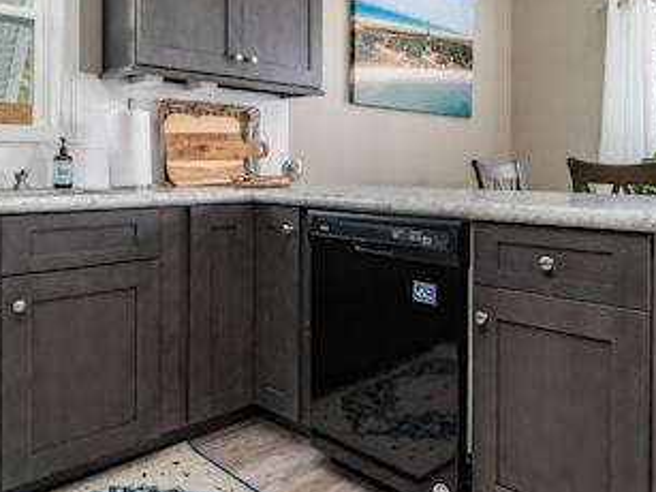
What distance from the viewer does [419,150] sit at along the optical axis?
3.97m

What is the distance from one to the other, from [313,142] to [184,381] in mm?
1585

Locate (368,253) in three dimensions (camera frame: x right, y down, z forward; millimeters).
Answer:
(133, 14, 1826)

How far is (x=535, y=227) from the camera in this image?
1.41 metres

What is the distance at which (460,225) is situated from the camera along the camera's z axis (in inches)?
61.0

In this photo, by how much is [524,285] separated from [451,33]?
10.1 ft

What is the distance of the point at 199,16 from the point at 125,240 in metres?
1.00

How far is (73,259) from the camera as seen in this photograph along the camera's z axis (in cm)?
195

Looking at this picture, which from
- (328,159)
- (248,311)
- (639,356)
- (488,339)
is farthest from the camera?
(328,159)

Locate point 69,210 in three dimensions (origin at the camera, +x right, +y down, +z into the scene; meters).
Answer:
(-0.78, -0.12, 1.91)

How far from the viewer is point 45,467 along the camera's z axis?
6.48 feet

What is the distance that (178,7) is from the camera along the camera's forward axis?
2351 mm

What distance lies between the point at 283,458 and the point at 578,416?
1143 mm

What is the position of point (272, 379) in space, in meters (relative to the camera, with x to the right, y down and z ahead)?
(-0.19, 0.48, 2.35)

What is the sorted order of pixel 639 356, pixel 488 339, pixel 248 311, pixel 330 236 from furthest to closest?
pixel 248 311 > pixel 330 236 > pixel 488 339 > pixel 639 356

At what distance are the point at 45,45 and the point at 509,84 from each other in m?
3.47

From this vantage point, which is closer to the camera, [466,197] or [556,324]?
[556,324]

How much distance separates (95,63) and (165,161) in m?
0.49

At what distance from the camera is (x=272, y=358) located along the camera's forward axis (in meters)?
2.34

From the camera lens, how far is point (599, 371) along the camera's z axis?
134 cm

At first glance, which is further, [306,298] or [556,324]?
[306,298]

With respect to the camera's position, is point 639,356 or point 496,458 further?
point 496,458

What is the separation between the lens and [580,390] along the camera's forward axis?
1.38m
